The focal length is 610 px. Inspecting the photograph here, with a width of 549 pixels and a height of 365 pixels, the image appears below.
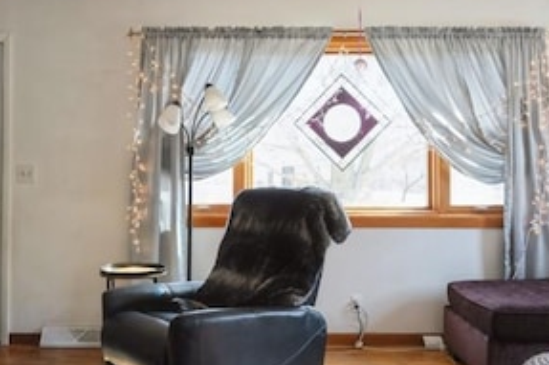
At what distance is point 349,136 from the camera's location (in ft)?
13.3

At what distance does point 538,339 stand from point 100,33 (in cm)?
309

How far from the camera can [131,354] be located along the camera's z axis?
8.34 ft

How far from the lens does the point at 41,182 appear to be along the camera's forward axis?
3.91m

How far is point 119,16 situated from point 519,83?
2.59m

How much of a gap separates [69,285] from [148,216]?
2.30 feet

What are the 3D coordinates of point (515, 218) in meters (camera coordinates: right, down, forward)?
(1.49, 0.22, 3.92)

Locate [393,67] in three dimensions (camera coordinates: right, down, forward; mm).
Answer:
(748, -734, 3942)

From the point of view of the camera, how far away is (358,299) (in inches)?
157

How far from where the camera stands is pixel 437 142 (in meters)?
3.95

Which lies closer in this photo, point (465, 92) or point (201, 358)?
point (201, 358)

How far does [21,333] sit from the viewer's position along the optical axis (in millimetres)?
3888

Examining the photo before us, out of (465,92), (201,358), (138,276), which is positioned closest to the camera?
(201,358)

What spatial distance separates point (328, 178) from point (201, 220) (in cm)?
87

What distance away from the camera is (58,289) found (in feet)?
12.8

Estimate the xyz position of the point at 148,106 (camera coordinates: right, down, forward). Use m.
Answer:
(-0.81, -0.49, 3.86)

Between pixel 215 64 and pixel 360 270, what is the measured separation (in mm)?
1624

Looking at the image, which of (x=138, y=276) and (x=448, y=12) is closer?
(x=138, y=276)

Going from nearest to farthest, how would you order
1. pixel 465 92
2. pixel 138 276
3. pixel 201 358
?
pixel 201 358 < pixel 138 276 < pixel 465 92

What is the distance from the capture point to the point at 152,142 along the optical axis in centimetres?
385

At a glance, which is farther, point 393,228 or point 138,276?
point 393,228

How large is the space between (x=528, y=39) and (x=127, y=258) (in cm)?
292

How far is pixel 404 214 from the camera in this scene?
401 cm
